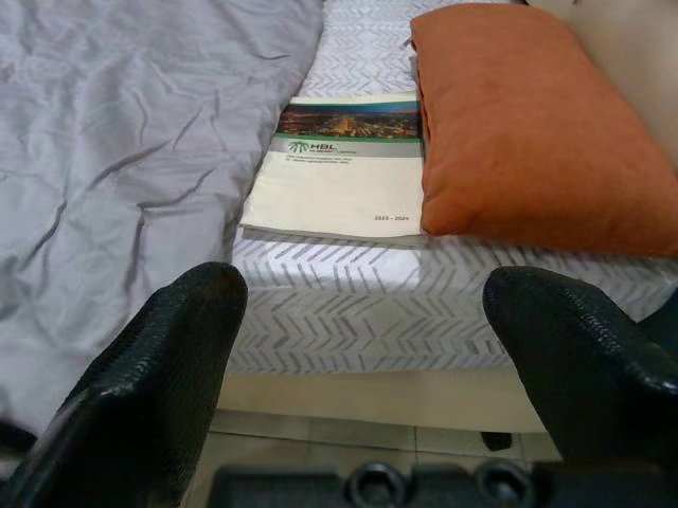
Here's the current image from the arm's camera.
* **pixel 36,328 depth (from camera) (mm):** 417
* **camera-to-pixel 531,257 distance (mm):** 435
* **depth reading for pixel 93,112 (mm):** 560
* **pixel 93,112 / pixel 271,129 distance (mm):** 230
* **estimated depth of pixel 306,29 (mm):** 787
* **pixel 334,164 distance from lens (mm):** 536
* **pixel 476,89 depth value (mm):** 452
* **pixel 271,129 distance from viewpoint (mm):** 588
